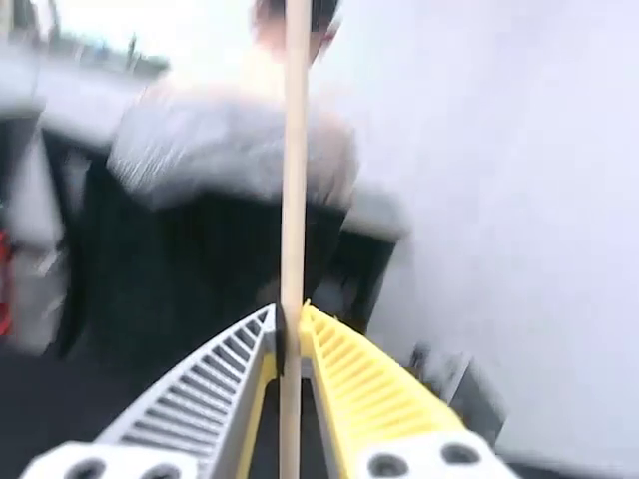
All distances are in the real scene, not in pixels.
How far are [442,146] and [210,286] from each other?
0.984 metres

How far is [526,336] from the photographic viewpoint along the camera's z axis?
3.704ft

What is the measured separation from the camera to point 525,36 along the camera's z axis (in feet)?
4.105

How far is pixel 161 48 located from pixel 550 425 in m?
1.560

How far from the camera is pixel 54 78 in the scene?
135.0 centimetres

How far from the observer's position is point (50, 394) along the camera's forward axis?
1.514ft

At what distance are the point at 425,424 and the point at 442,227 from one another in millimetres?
1430

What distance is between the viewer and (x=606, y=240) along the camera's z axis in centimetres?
95.0

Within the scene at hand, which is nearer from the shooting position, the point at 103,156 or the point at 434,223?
the point at 103,156

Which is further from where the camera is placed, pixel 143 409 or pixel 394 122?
pixel 394 122

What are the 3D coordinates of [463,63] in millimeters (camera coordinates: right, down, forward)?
(451, -496, 1327)

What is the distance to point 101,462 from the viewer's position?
0.232ft

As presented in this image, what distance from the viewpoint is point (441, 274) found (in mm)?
1471

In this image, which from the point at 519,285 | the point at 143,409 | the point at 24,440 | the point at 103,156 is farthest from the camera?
the point at 519,285

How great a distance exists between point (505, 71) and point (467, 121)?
0.166 metres

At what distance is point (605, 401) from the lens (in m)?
0.883

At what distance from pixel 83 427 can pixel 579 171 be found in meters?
1.088

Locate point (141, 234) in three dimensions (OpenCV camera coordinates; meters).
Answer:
(-0.236, 0.000, 0.642)

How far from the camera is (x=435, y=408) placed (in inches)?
3.48

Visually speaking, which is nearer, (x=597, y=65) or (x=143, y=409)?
(x=143, y=409)

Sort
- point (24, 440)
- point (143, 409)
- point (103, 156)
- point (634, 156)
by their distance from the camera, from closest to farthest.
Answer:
1. point (143, 409)
2. point (24, 440)
3. point (103, 156)
4. point (634, 156)

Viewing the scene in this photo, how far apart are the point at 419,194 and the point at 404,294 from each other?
14.78 inches

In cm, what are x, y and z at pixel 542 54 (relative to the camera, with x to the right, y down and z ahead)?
(61.5, -47.3, 120.0)
